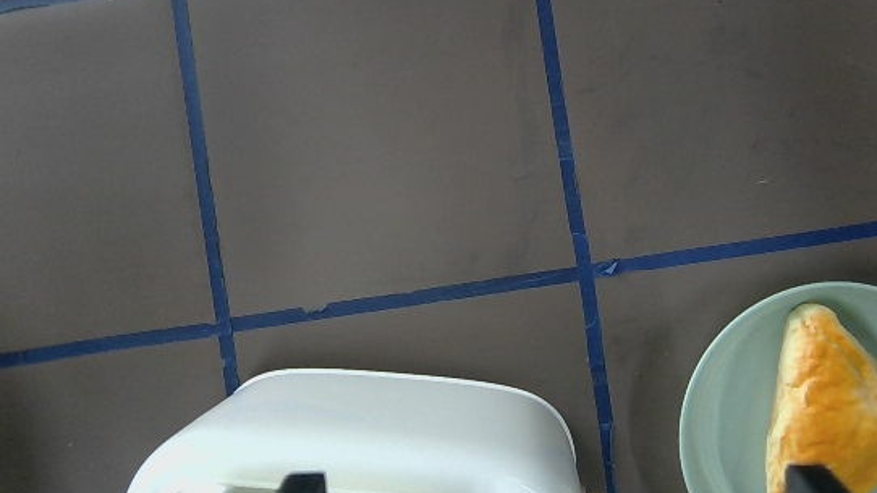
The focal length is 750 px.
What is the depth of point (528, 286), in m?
0.503
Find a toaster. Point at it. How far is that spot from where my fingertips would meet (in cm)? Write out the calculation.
Where the fingertips would meet: at (552, 489), depth ≈ 16.0 cm
Toaster: at (461, 456), depth ≈ 35.3 cm
Forward = object depth - fingertip depth = 35.3 - 16.0 = 19.3 cm
Right of the fingertips ≈ -2.9 cm
Down from the fingertips ≈ 5.7 cm
Distance = √(forward² + right² + down²) = √(19.3² + (-2.9)² + 5.7²) = 20.3 cm
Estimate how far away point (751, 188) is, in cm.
50.0
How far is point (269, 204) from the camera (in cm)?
50.6
